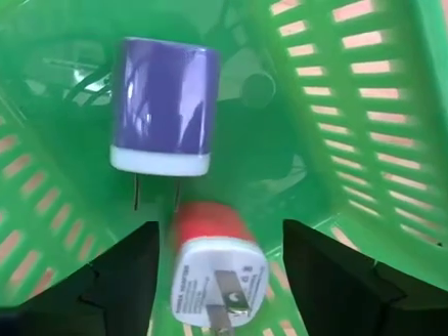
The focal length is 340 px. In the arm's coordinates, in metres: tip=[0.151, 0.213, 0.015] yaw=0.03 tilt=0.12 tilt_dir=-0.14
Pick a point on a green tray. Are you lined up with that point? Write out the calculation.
Green tray: at (362, 122)
Going straight down, the gripper lands at: (228, 238)
Error right in the picture ≈ 0.039 m
Error up in the picture ≈ 0.038 m
Picture right, in the arm's axes = (cos(yaw), sin(yaw)) = (cos(0.03), sin(0.03)) = (1.000, 0.030)
Picture up, in the arm's axes = (-sin(yaw), cos(yaw)) = (-0.030, 1.000)
Move = error right * picture right + error up * picture up = 0.039 * (1.000, 0.030) + 0.038 * (-0.030, 1.000) = (0.038, 0.039) m
Target = tip + move = (0.151, 0.213) + (0.038, 0.039) = (0.189, 0.252) m
Length of the move = sqrt(0.038^2 + 0.039^2) = 0.054 m
Lined up (within 0.02 m)? 0.054 >= 0.02, so no
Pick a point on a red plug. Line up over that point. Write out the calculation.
Red plug: at (214, 271)
Going straight down, the gripper lands at: (228, 238)
Error right in the picture ≈ -0.006 m
Error up in the picture ≈ -0.005 m
Picture right, in the arm's axes = (cos(yaw), sin(yaw)) = (cos(0.03), sin(0.03)) = (1.000, 0.030)
Picture up, in the arm's axes = (-sin(yaw), cos(yaw)) = (-0.030, 1.000)
Move = error right * picture right + error up * picture up = -0.006 * (1.000, 0.030) + (-0.005) * (-0.030, 1.000) = (-0.006, -0.005) m
Target = tip + move = (0.151, 0.213) + (-0.006, -0.005) = (0.145, 0.208) m
Length of the move = sqrt((-0.006)^2 + (-0.005)^2) = 0.008 m
Lined up before the move (within 0.02 m)? 0.008 < 0.02, so yes
